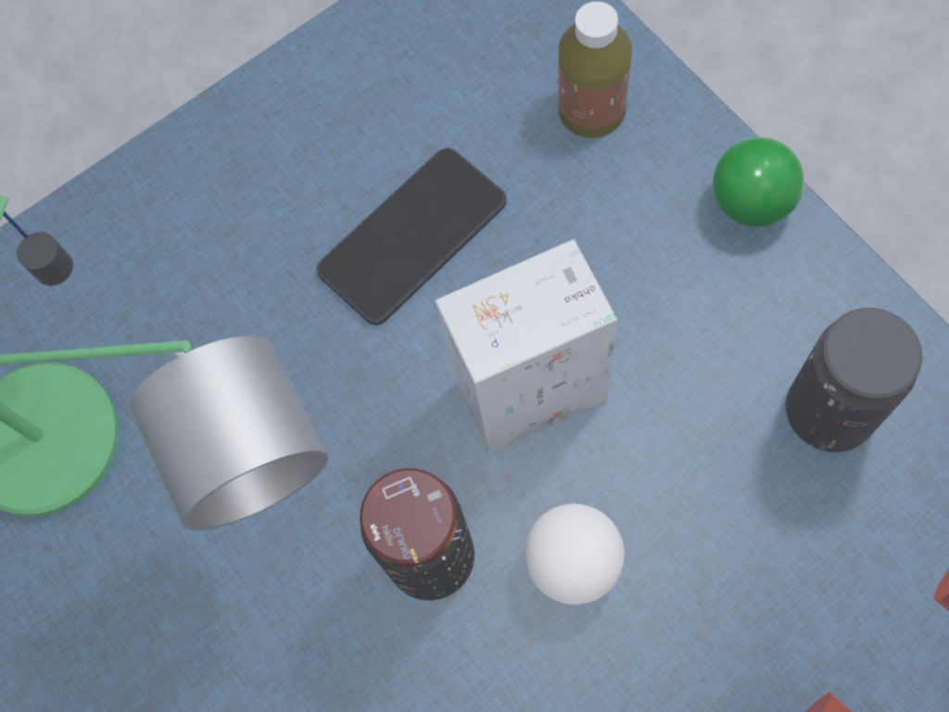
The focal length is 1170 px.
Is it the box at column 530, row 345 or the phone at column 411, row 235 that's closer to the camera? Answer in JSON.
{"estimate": "box"}
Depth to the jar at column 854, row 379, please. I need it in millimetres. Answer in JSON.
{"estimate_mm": 724}
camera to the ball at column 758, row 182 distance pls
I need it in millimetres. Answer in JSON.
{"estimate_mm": 843}
